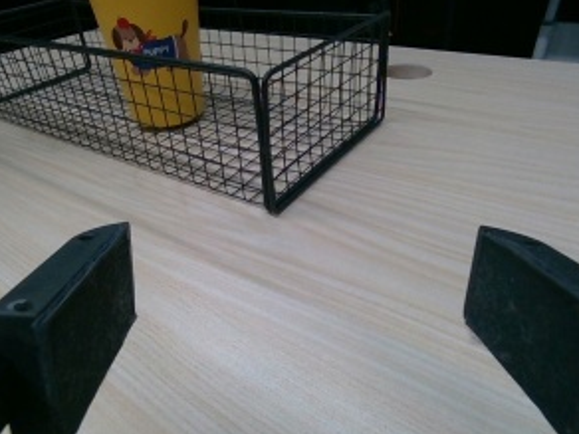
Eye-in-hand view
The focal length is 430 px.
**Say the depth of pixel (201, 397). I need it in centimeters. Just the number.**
14.9

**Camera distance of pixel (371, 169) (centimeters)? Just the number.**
27.5

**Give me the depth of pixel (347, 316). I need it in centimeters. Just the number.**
17.8

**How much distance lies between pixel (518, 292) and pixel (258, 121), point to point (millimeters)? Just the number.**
146

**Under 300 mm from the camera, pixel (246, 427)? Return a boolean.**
true

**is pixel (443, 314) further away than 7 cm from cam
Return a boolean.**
true

